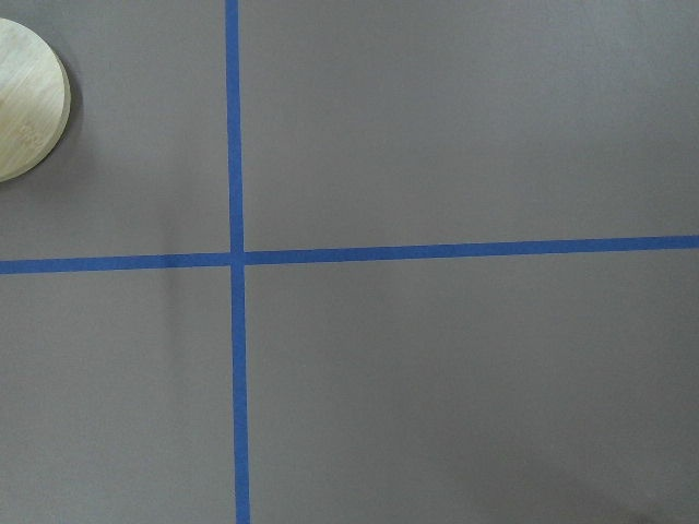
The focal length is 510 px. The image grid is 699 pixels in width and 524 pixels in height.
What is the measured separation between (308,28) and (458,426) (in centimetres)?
32.4

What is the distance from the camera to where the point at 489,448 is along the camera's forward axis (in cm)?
37.6

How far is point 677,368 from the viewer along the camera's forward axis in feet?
1.265

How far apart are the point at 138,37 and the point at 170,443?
30.7cm

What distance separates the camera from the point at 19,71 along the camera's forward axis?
14.48 inches

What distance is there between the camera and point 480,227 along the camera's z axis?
1.275 ft

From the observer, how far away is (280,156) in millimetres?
387

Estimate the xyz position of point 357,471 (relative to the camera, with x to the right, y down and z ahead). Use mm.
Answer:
(6, 151, 371)

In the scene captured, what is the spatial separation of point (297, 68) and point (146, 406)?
0.278 m

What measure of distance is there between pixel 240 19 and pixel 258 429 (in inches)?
12.31

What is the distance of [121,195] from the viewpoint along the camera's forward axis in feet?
1.248

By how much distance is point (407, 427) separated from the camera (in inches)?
14.77

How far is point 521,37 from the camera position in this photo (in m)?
0.401

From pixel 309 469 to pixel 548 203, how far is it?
0.269m

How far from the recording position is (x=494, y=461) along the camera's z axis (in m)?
0.375

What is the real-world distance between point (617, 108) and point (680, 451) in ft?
0.878

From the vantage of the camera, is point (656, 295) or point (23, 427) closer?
point (23, 427)

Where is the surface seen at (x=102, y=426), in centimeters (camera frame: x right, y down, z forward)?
(-17.9, 11.7, 36.7)

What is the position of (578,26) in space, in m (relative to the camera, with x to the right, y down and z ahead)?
(0.182, -0.190, 0.404)
